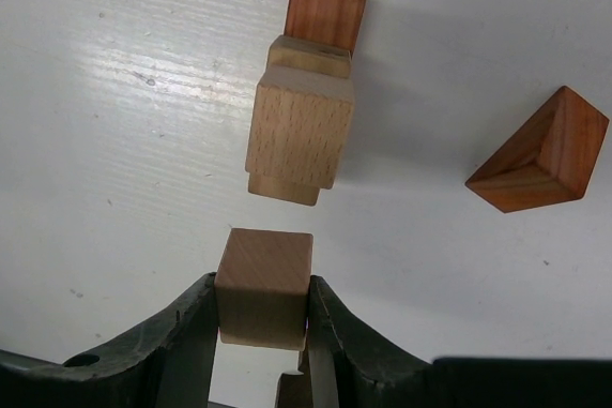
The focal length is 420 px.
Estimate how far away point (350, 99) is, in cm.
12.7
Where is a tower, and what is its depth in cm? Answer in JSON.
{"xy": [301, 129], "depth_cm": 13.0}
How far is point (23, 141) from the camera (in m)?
0.228
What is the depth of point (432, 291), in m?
0.251
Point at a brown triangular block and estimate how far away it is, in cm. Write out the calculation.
Location: (539, 155)
Endpoints: (516, 131), (582, 197)
Size in the image = √((582 - 516)² + (197 - 131)²) = 93 px
Real size ≈ 4.0 cm
Distance from the camera = focal length · real size / size in the image = 420 · 4.0 / 93 = 18.1 cm
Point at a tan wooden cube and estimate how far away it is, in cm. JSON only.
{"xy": [264, 284], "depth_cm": 13.0}
